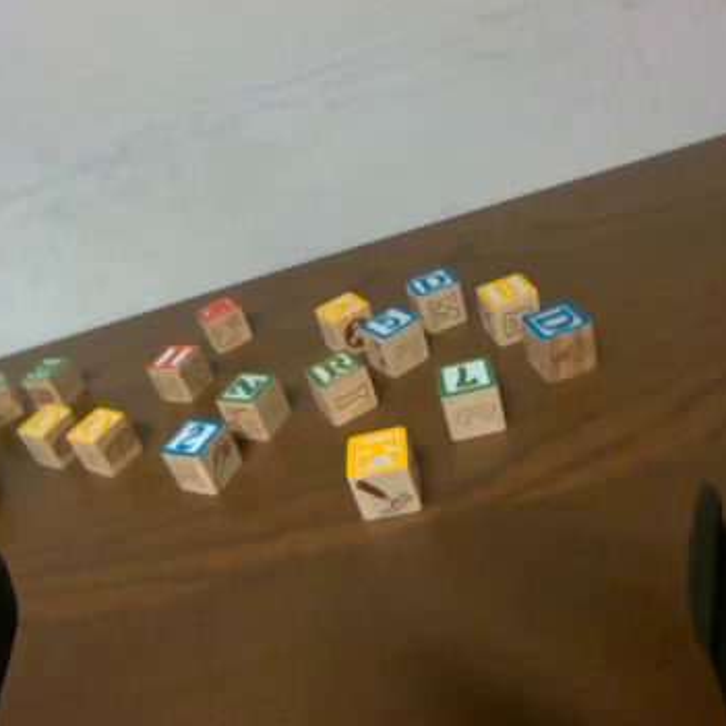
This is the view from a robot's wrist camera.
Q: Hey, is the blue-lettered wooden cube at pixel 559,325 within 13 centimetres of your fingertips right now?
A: no
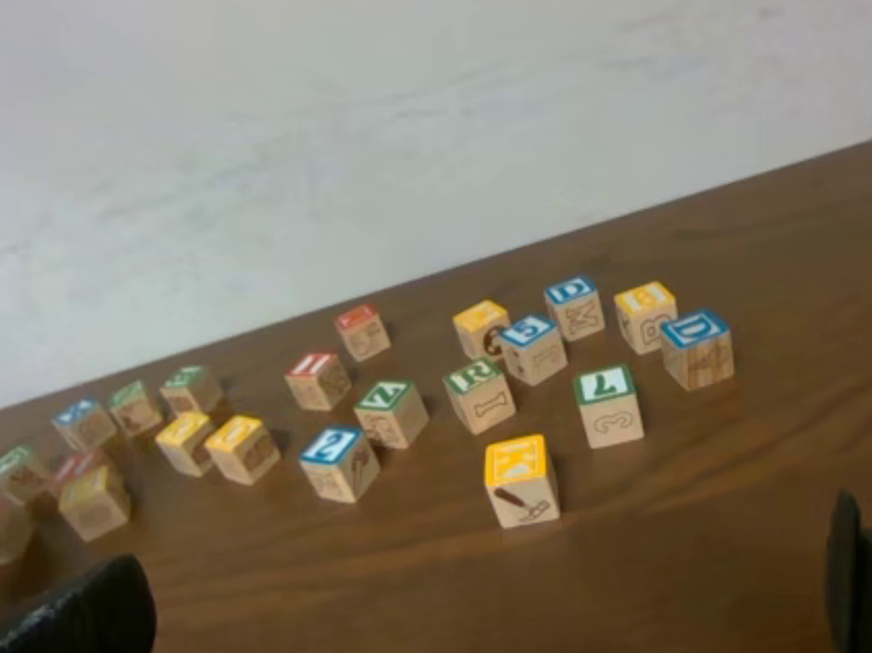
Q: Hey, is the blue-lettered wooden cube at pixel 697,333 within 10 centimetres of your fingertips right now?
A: no
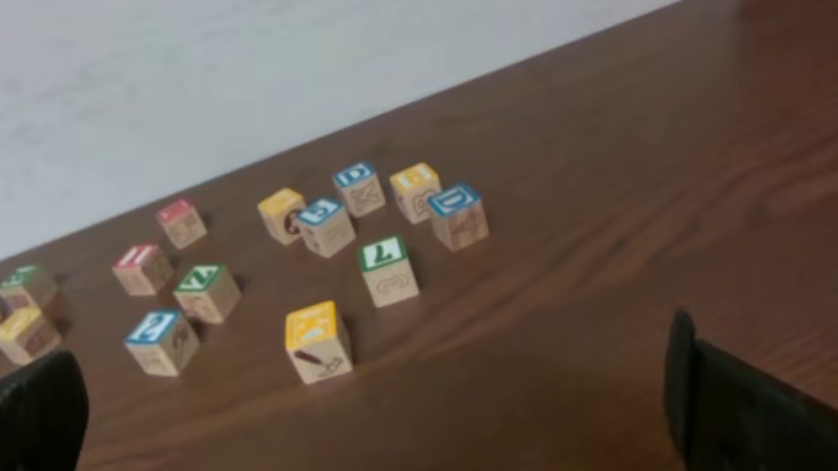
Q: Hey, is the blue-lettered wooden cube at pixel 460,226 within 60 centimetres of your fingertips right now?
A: yes
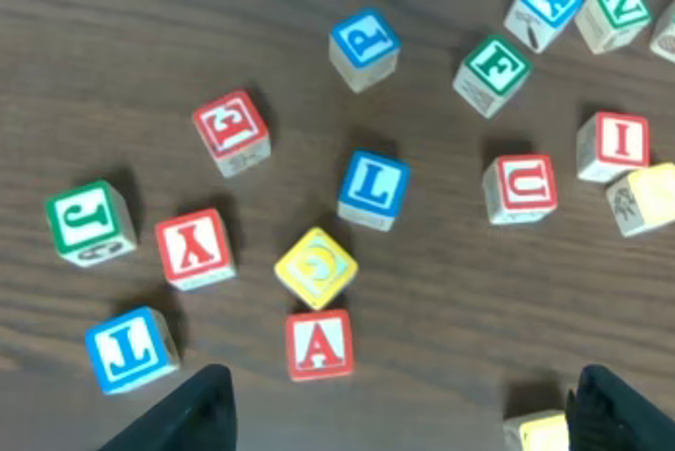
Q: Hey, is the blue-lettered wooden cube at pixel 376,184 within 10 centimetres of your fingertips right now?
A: no
